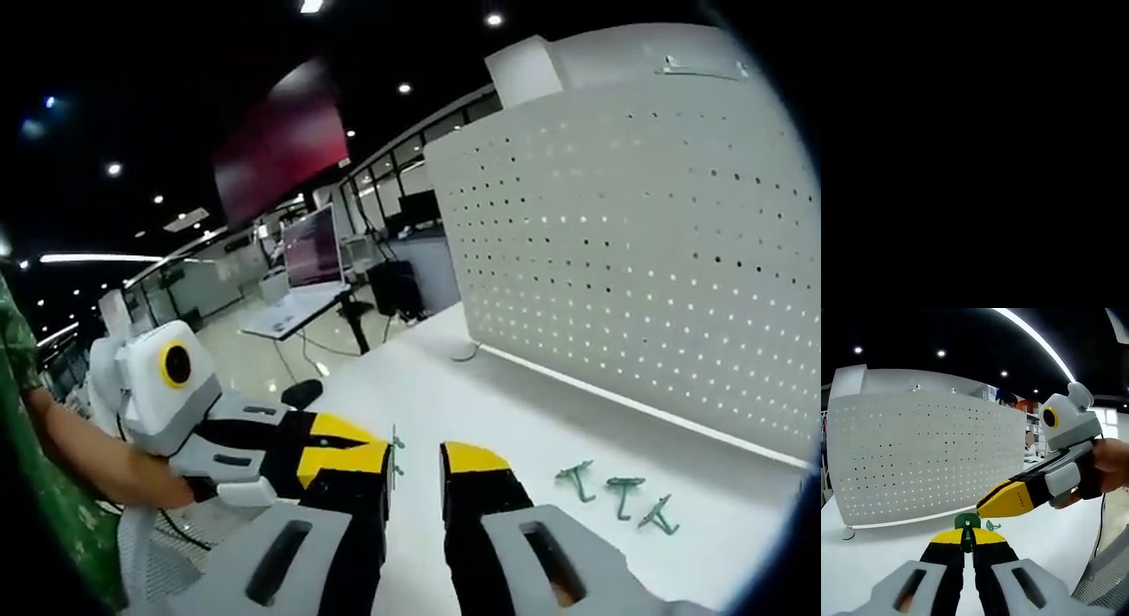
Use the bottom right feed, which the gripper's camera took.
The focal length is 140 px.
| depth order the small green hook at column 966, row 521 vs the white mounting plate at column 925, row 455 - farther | The white mounting plate |
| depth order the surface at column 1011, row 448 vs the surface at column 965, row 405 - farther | The surface at column 1011, row 448 |
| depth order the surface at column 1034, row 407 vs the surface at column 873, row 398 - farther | The surface at column 1034, row 407 |
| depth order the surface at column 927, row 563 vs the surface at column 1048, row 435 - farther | The surface at column 1048, row 435 |
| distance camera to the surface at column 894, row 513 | 0.31 meters |
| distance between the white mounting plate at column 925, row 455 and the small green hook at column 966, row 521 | 0.27 meters |
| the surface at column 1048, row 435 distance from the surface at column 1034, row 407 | 5.30 meters |
